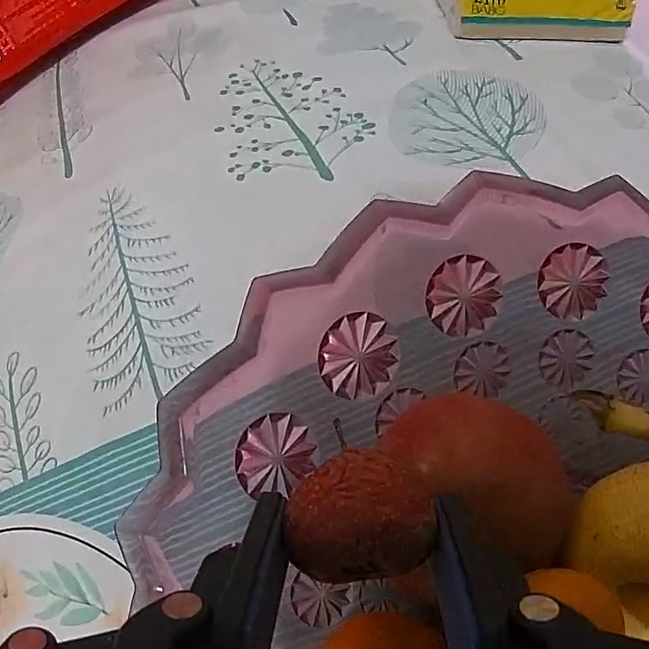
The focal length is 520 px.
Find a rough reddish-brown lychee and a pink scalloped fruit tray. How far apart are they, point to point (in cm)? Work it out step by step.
Rough reddish-brown lychee: pixel (359, 520), depth ~ 10.2 cm
Pink scalloped fruit tray: pixel (524, 228), depth ~ 16.8 cm
Offset in the image plane ~ 9.9 cm
Depth offset = 16.8 - 10.2 = 6.6 cm
Straight-line distance = sqrt(offset in the image plane**2 + depth offset**2) = sqrt(9.9**2 + 6.6**2) = 11.9 cm
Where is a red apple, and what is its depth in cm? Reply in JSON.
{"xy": [482, 465], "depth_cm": 13.3}
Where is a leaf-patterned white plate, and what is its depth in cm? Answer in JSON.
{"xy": [50, 567], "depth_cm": 19.4}
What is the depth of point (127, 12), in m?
0.352
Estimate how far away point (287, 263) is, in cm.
23.9
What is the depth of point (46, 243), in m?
0.258
